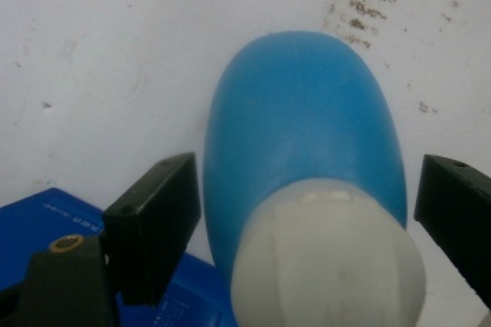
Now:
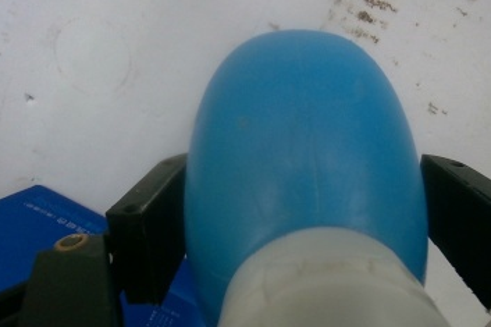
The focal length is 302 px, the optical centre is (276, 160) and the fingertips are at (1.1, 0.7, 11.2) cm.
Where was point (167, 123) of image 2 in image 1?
[174, 126]
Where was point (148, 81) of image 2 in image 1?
[156, 88]
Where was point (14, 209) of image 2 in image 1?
[32, 209]
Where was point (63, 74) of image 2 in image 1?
[78, 83]
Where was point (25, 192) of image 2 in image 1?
[41, 195]
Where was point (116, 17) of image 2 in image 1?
[127, 29]
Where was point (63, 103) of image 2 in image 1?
[77, 110]
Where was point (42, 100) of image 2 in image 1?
[58, 108]
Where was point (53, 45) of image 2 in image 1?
[69, 56]
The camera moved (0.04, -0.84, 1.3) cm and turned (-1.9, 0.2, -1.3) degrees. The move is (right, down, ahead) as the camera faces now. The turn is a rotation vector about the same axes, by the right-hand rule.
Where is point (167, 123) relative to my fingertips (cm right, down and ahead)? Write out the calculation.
In image 1: (174, 126)
Lens distortion: small, but the parallax is too slight for a reliable depth
Depth ≈ 21.2 cm
Right of the camera = (x - centre x) · depth / focal length = (167 - 276) · 21.2 / 302 = -7.7 cm
Down from the camera = (y - centre y) · depth / focal length = (123 - 160) · 21.2 / 302 = -2.6 cm
Offset = (right, down, depth) - fingertips = (-7.7, -2.6, 21.2) - (1.1, 0.7, 11.2) = (-8.8, -3.3, 10.0) cm
If I closed now, would that point be between the fingertips? no
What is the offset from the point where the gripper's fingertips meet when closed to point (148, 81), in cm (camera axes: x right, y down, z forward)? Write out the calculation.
In image 1: (156, 88)
Lens distortion: small
With the camera's turn undone = (156, 88) rotated by (1.9, -0.2, 1.3) degrees = (156, 74)
Shift in x = 156 - 148 = 8 px, too small to triangulate
Depth ≈ 20.5 cm
Right of the camera = (x - centre x) · depth / focal length = (148 - 276) · 20.5 / 302 = -8.7 cm
Down from the camera = (y - centre y) · depth / focal length = (81 - 160) · 20.5 / 302 = -5.4 cm
Offset = (right, down, depth) - fingertips = (-8.7, -5.4, 20.5) - (1.1, 0.7, 11.2) = (-9.8, -6.1, 9.3) cm
If I closed now, would that point be between the fingertips? no
